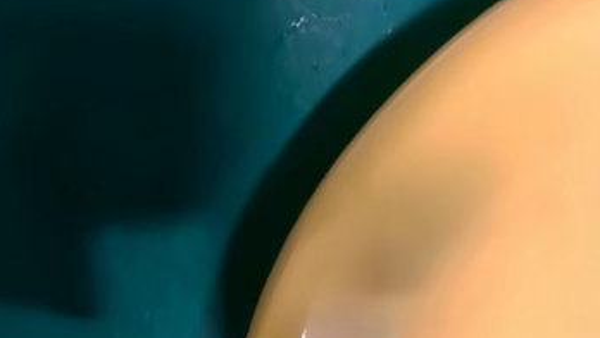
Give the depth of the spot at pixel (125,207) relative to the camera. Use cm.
10.0cm
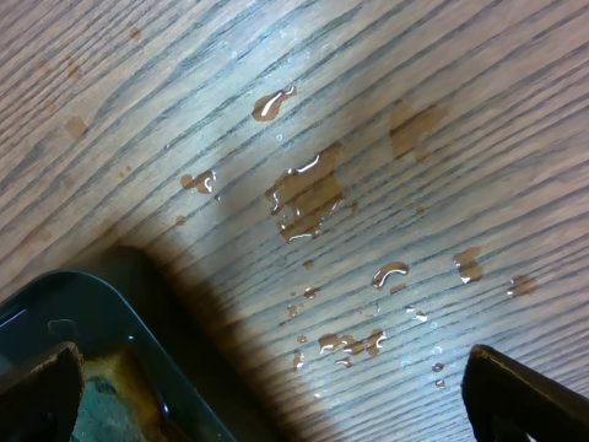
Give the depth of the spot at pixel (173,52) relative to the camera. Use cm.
16.3cm
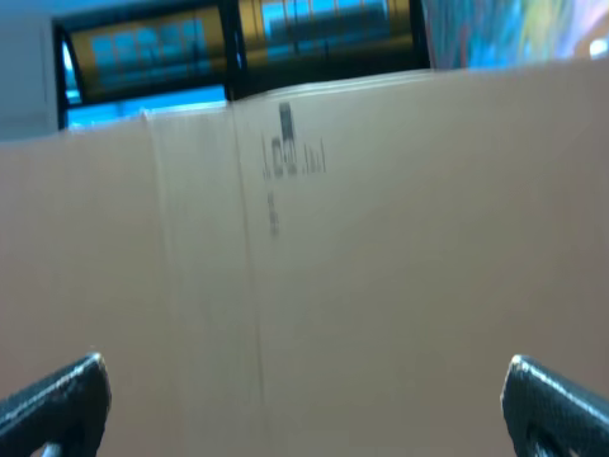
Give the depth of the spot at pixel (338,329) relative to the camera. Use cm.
70.6cm
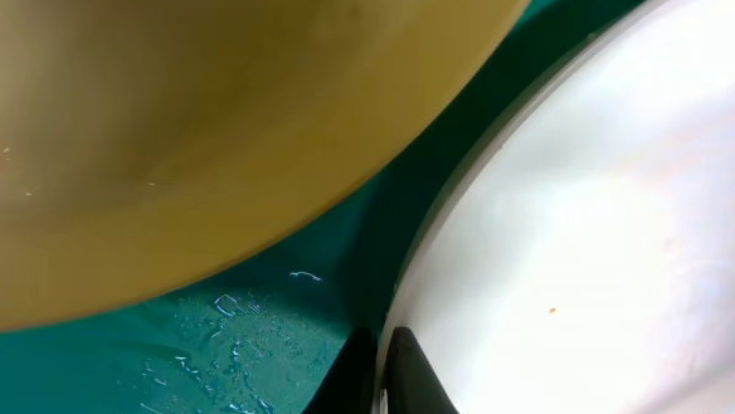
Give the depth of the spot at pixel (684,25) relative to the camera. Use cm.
7.8cm
